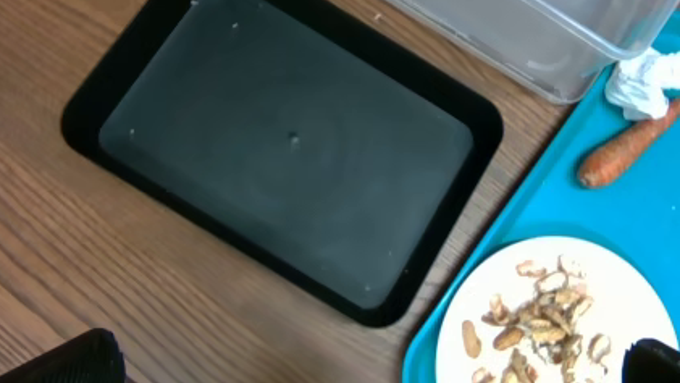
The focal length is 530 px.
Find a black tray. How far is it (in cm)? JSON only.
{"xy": [252, 107], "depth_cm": 39.9}
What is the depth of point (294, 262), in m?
0.384
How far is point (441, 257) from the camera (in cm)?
39.8
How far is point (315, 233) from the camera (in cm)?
39.0
